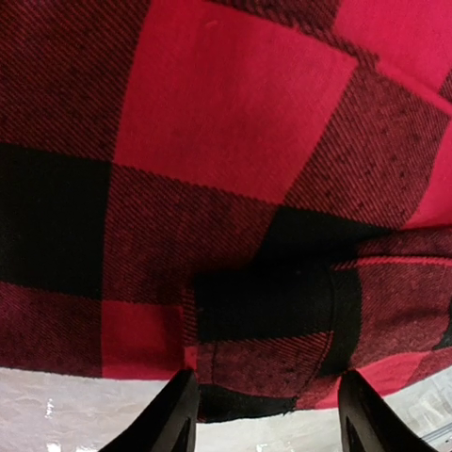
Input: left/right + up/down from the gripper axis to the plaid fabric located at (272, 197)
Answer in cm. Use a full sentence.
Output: The in-plane displacement from the gripper axis to the plaid fabric located at (272, 197) amounts to 0.1 cm right and 6.1 cm up.
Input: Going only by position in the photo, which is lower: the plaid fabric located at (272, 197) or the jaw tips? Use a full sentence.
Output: In the photo, the jaw tips appear lower than the plaid fabric located at (272, 197).
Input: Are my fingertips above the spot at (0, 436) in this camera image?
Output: Yes.
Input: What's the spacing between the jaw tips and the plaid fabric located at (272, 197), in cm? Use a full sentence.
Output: The straight-line distance between the gripper tips and the plaid fabric located at (272, 197) is 6.1 cm.
